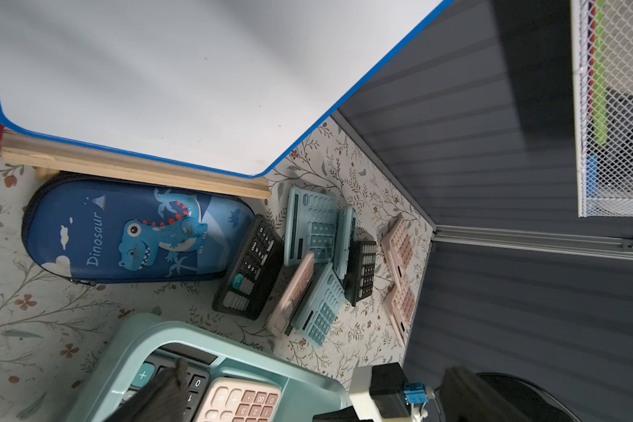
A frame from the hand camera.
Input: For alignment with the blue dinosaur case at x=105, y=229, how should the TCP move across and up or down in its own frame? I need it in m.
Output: left 0.204 m and down 0.037 m
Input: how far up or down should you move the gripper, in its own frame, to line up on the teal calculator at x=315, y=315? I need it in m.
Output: down 0.255 m
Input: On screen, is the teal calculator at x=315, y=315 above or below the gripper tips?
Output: above
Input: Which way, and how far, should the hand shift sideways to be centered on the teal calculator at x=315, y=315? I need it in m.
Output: right 0.009 m
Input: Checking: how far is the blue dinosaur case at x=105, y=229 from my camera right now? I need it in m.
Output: 0.270 m
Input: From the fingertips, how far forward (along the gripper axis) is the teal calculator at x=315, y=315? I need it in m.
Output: 0.295 m
